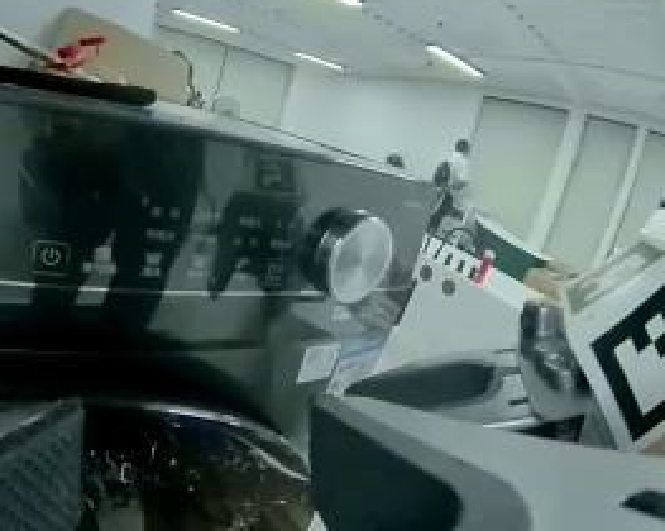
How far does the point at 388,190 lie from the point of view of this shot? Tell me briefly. The point at 388,190 appears at a camera distance of 0.290 m.
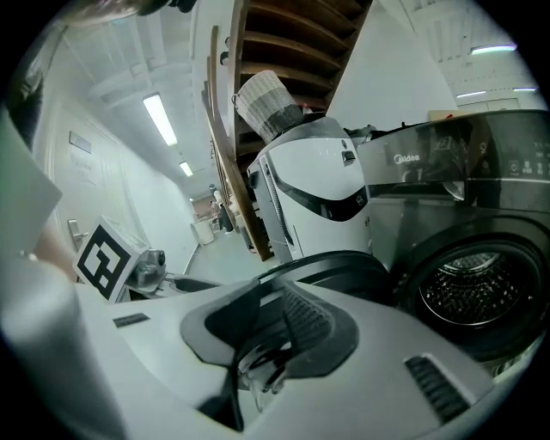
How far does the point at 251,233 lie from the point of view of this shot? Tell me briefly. The point at 251,233 appears at a camera distance of 1.571 m.
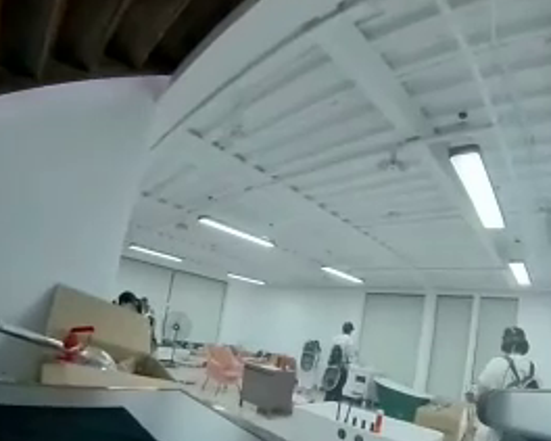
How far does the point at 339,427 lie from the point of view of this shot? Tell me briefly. The point at 339,427 appears at a camera distance of 2.566 m.
